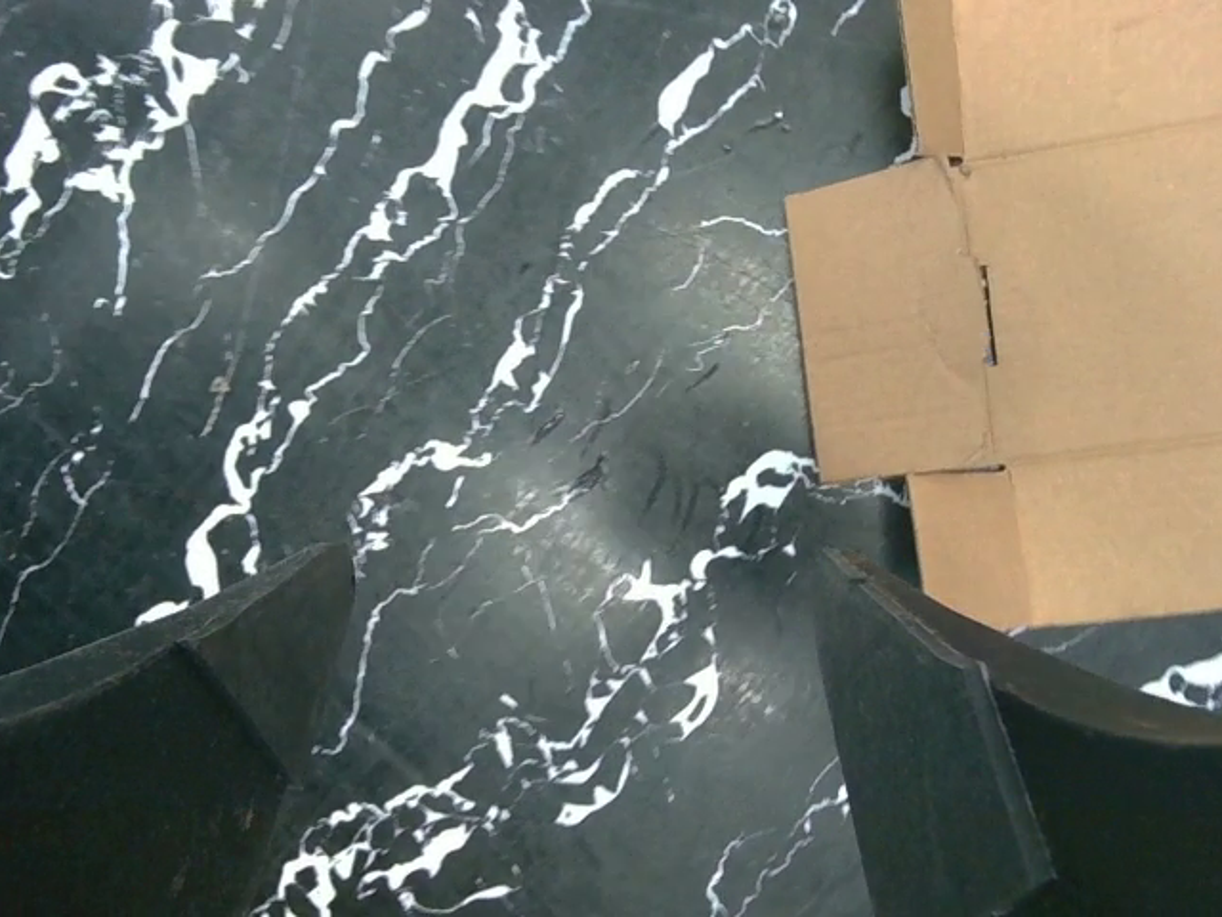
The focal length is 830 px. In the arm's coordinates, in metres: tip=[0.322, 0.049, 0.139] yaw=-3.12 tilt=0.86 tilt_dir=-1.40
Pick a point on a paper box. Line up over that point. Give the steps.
Paper box: pixel (1144, 287)
Where the gripper would land: (655, 509)
Gap right in the picture ≈ 0.144 m
Gap up in the picture ≈ 0.067 m
Picture right, in the arm's axes = (cos(yaw), sin(yaw)) = (cos(-3.12), sin(-3.12)) = (-1.000, -0.022)
Picture up, in the arm's axes = (-sin(yaw), cos(yaw)) = (0.022, -1.000)
Move = gap right * picture right + gap up * picture up = 0.144 * (-1.000, -0.022) + 0.067 * (0.022, -1.000) = (-0.143, -0.070) m
New position = tip + move = (0.322, 0.049) + (-0.143, -0.070) = (0.179, -0.021) m
Distance to move = sqrt((-0.143)^2 + (-0.070)^2) = 0.159 m
Lined up already (within 0.02 m)? 0.159 >= 0.02, so no
